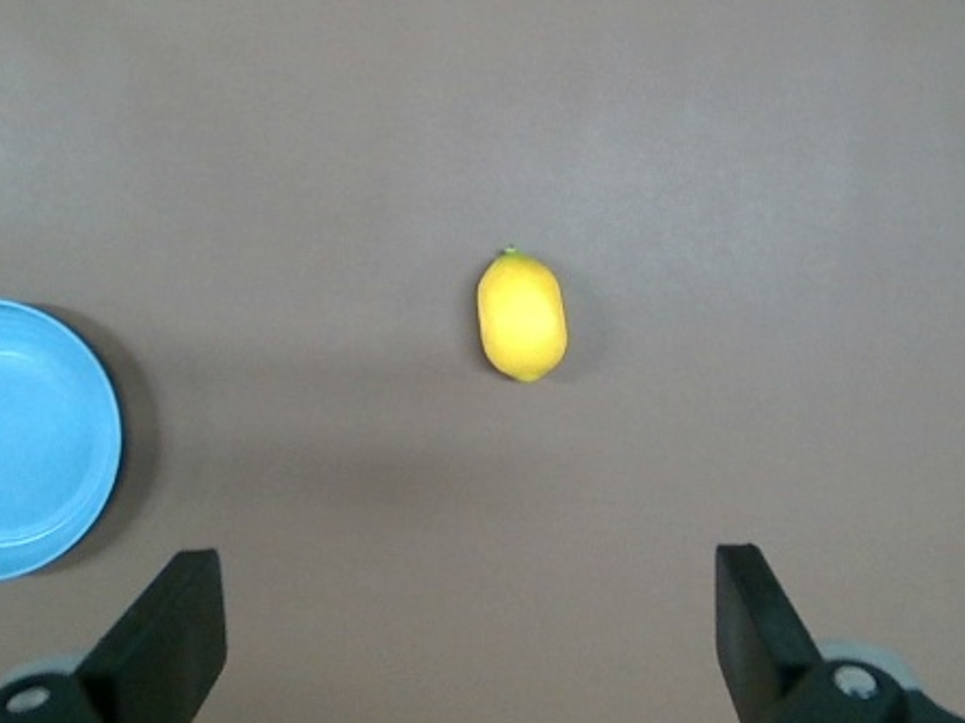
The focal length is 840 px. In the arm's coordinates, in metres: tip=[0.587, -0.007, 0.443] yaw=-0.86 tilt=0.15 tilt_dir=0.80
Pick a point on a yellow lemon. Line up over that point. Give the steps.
Yellow lemon: pixel (524, 334)
Spot straight below the gripper: (513, 360)
Gap right in the image ≈ 0.008 m
Gap up in the image ≈ 0.018 m
Image right, in the arm's axes = (cos(yaw), sin(yaw)) = (cos(-0.86), sin(-0.86)) = (0.652, -0.758)
Image up, in the arm's axes = (-sin(yaw), cos(yaw)) = (0.758, 0.652)
Move = gap right * image right + gap up * image up = 0.008 * (0.652, -0.758) + 0.018 * (0.758, 0.652) = (0.019, 0.006) m
New position = tip + move = (0.587, -0.007) + (0.019, 0.006) = (0.606, -0.001) m
Distance to move = sqrt(0.019^2 + 0.006^2) = 0.01992 m
Lined up to begin with (within 0.02 m)? 0.01992 < 0.02, so yes
